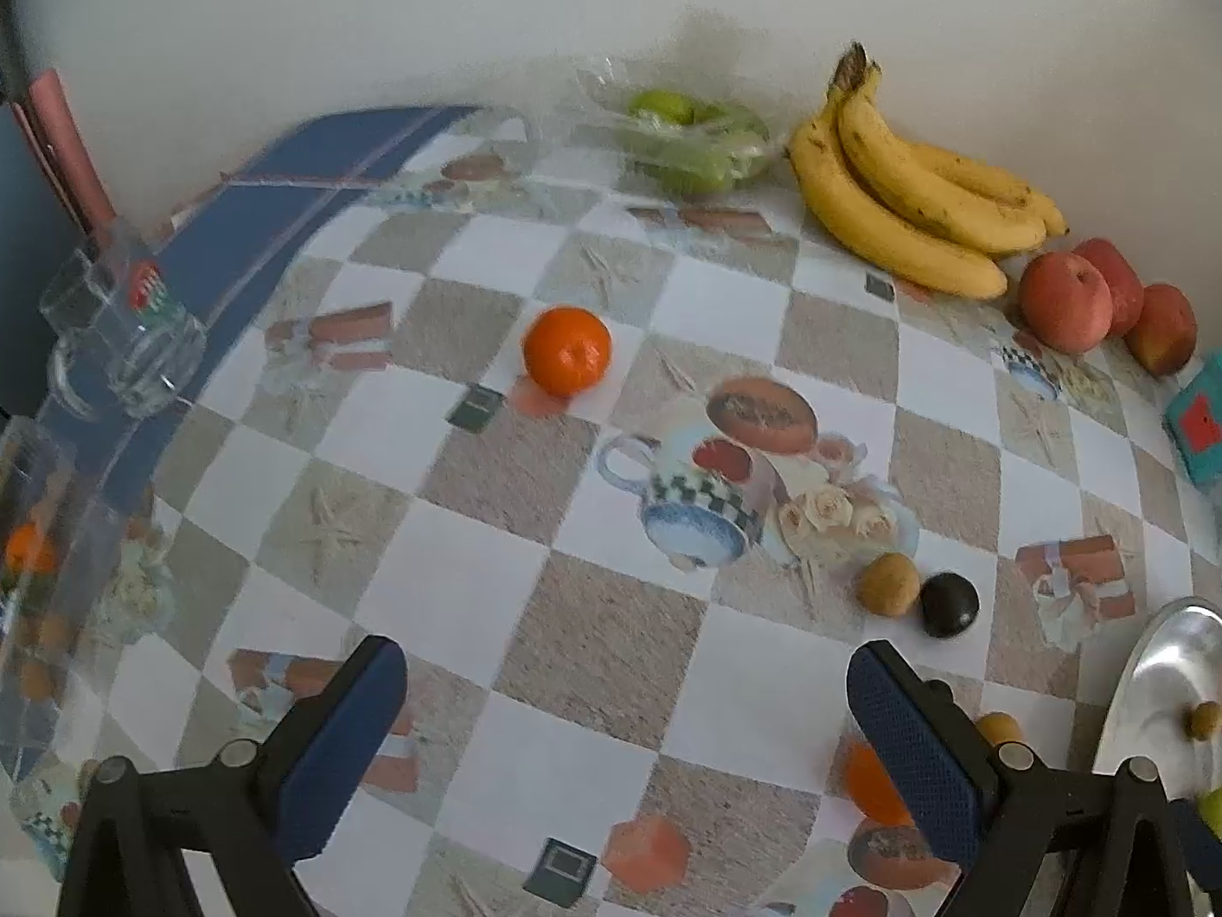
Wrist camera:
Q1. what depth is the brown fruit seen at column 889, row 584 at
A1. 188 millimetres.

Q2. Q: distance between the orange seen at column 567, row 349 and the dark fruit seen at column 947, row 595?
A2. 191 millimetres.

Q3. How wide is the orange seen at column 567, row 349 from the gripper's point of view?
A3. 40 millimetres.

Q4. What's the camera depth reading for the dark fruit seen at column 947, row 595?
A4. 184 millimetres.

